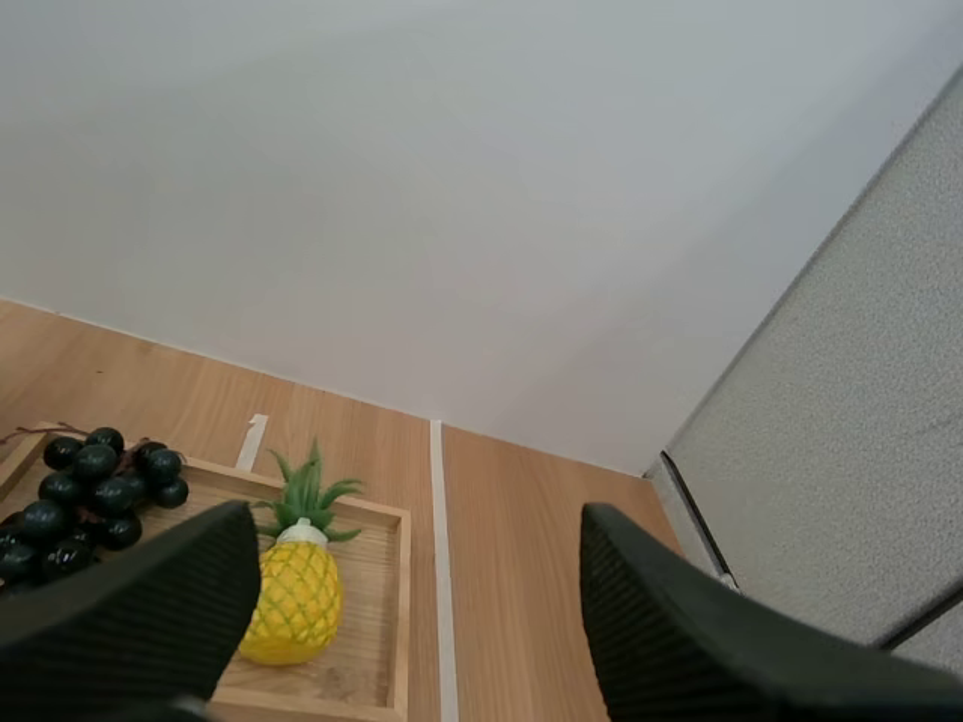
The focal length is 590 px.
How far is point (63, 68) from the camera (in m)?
0.401
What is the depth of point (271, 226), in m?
0.479
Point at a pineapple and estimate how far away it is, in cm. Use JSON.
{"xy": [295, 620], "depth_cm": 31.0}
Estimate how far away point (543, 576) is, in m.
0.492
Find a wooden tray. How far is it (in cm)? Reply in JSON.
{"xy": [355, 683], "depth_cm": 34.9}
